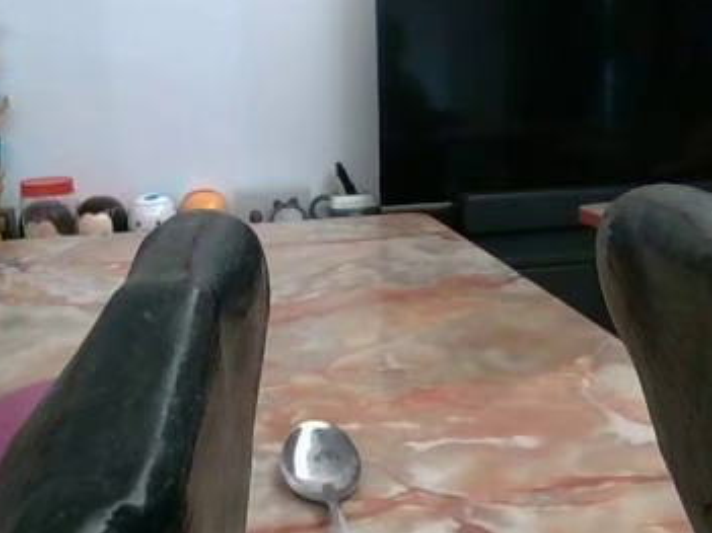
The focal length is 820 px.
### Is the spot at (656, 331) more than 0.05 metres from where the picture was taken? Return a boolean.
True

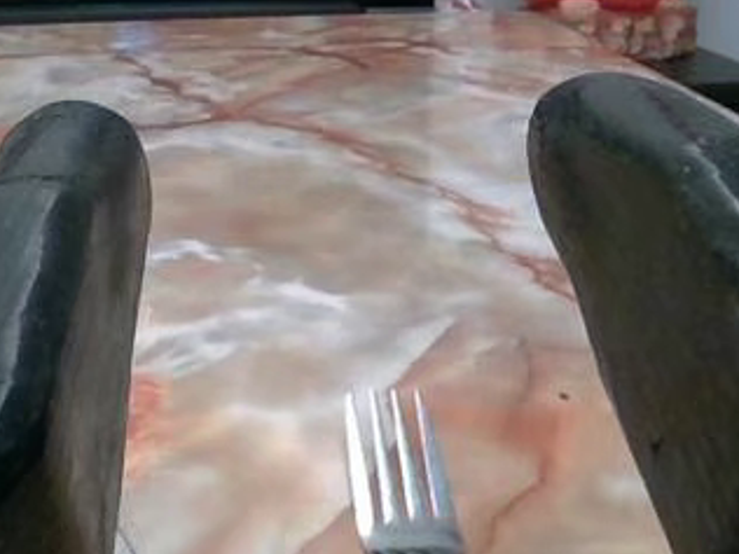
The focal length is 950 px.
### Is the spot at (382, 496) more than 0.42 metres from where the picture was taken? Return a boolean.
False

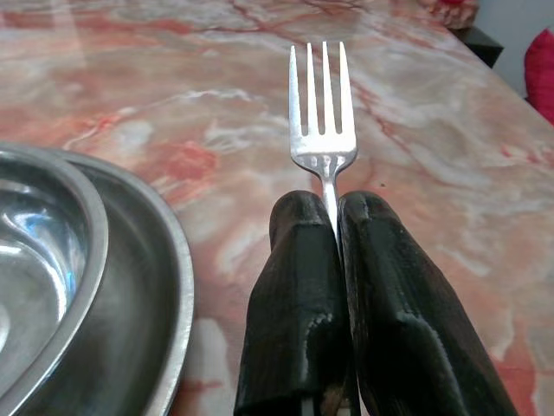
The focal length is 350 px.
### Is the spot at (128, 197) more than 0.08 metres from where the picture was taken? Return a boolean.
True

